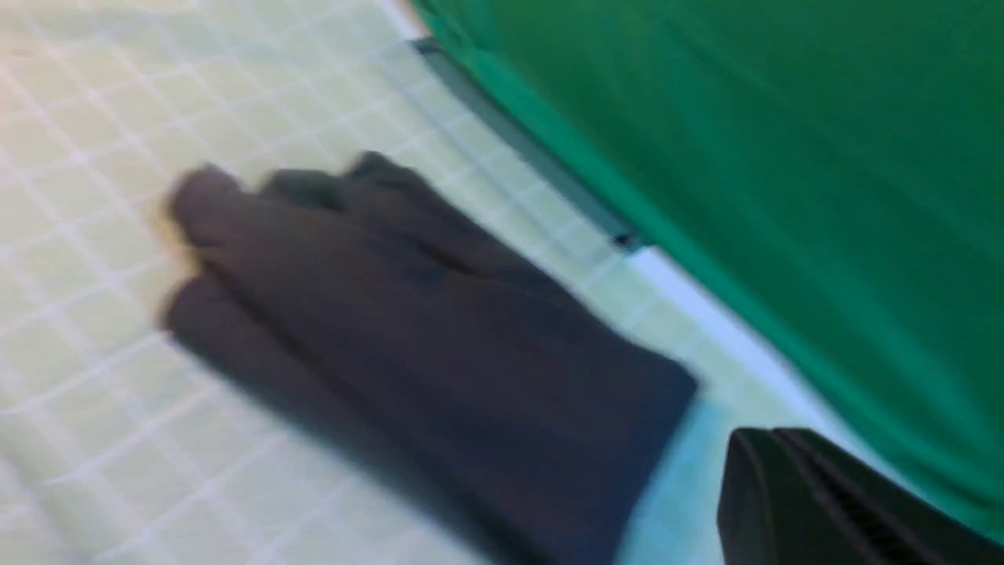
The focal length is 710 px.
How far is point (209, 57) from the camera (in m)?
0.639
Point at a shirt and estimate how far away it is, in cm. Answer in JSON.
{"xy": [440, 337], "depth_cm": 45.8}
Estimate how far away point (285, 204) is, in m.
0.524
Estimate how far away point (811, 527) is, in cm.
8.3
